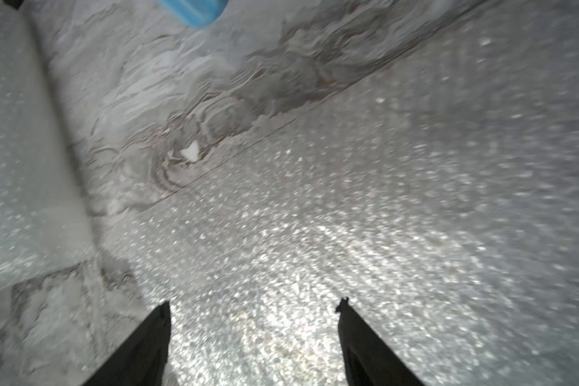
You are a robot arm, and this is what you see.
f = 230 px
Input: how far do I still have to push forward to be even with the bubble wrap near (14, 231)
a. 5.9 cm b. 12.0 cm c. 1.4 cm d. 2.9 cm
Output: b. 12.0 cm
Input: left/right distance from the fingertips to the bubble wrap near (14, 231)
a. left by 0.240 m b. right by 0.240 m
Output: a. left by 0.240 m
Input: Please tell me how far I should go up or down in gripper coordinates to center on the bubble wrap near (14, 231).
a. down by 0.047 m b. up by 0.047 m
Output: a. down by 0.047 m
